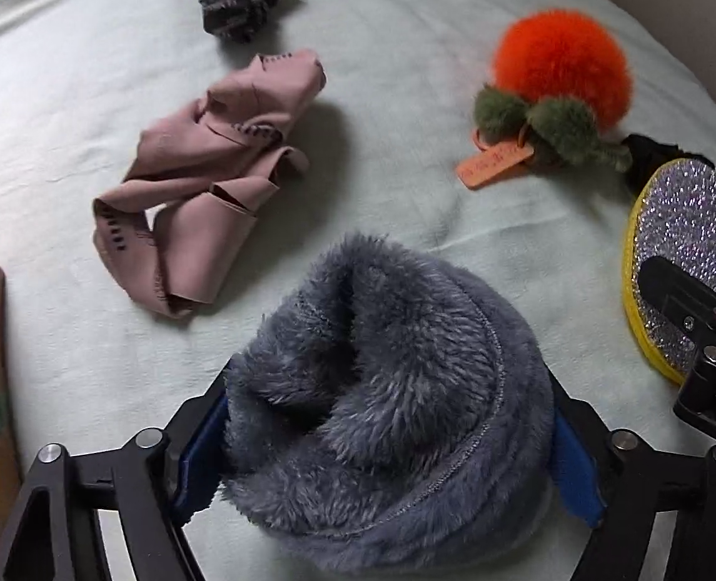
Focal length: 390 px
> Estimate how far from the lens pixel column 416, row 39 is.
0.210 m.
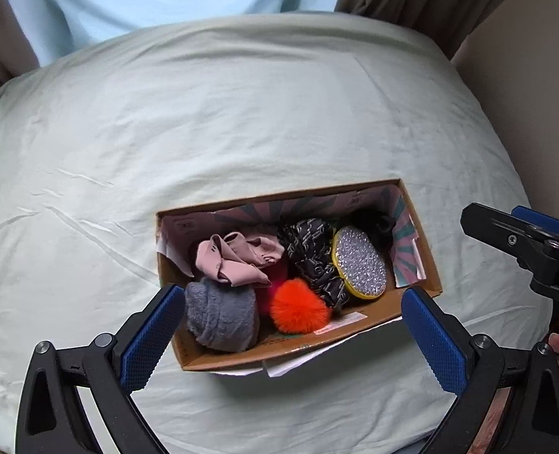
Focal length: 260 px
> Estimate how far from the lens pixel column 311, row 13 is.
0.505 m.
